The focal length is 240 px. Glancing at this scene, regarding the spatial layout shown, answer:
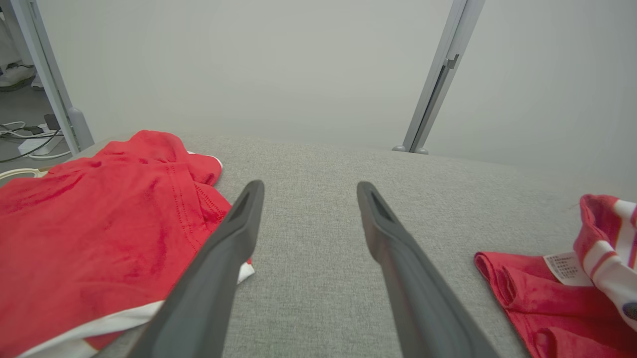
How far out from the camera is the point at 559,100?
638 millimetres

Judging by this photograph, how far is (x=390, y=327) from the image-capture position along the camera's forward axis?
0.561 ft

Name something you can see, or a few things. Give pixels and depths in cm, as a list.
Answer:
- small white label (562, 260): 20.0 cm

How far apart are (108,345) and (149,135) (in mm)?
297

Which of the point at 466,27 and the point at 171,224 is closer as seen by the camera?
the point at 171,224

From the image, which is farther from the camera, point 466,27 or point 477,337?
point 466,27

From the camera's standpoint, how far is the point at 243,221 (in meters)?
0.080

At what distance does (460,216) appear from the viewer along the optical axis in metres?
0.278

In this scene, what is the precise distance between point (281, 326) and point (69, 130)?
955 millimetres

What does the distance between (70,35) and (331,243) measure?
828 millimetres

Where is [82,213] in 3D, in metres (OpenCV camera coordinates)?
(-0.185, 0.033, 0.186)

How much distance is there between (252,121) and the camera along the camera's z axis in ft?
2.299

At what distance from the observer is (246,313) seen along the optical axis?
169 millimetres

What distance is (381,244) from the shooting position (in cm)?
7.8

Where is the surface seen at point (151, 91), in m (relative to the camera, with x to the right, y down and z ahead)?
(-0.454, -0.219, 0.655)

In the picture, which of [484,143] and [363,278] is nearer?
[363,278]

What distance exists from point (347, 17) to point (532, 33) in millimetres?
439

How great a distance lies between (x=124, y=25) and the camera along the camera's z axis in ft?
1.849
